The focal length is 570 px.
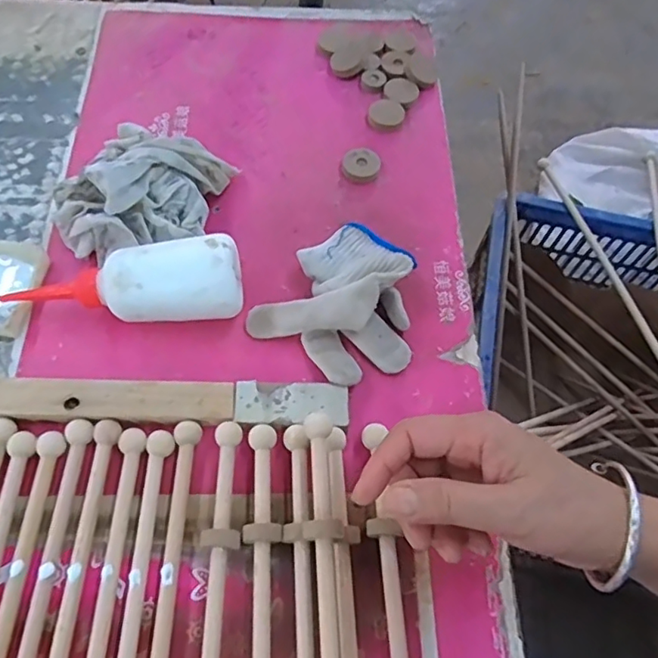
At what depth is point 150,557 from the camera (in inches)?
14.42

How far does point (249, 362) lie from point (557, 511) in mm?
243

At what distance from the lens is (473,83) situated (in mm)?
1462

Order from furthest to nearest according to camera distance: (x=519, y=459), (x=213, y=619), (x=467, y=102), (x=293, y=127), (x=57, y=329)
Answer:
(x=467, y=102)
(x=293, y=127)
(x=57, y=329)
(x=213, y=619)
(x=519, y=459)

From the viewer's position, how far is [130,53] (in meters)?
0.579

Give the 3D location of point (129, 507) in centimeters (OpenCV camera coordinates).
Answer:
(-13.3, 11.9, 38.0)

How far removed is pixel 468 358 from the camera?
0.448 meters

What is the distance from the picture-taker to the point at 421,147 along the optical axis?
54.7 centimetres

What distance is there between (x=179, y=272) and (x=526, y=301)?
0.701 metres

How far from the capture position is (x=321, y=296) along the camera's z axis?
0.426 metres

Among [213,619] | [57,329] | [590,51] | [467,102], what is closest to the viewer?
[213,619]

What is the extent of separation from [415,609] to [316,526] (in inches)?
3.47

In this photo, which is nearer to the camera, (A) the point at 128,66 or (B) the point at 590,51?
(A) the point at 128,66

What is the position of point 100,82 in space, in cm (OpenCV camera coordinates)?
(-22.5, -24.3, 56.2)

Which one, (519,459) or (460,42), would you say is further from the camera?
(460,42)

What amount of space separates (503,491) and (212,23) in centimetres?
56.3

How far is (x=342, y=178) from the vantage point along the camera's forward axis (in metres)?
0.527

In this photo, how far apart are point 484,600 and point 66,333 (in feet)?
1.172

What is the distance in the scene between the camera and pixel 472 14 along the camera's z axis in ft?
5.617

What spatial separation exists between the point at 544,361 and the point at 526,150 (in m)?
0.658

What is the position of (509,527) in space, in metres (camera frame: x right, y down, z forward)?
(0.089, 0.098, 0.283)

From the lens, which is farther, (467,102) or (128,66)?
(467,102)

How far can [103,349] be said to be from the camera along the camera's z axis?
438 millimetres
